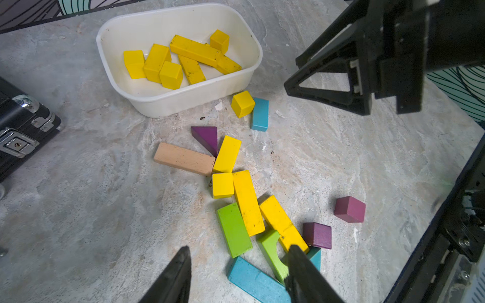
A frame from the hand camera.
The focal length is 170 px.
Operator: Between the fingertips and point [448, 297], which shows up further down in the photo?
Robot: Point [448, 297].
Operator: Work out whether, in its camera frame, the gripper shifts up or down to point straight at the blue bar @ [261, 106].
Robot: Up.
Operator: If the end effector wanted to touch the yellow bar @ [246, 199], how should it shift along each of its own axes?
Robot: Right 1 cm; down 9 cm; forward 14 cm.
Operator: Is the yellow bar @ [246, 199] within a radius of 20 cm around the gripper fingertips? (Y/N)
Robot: Y.
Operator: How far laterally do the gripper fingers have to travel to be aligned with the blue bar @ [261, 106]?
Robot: Right 4 cm.
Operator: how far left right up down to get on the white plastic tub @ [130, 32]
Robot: Left 18 cm; up 13 cm.
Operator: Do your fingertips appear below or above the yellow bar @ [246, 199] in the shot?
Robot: Below.
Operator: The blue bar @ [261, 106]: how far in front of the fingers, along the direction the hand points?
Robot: 27 cm.
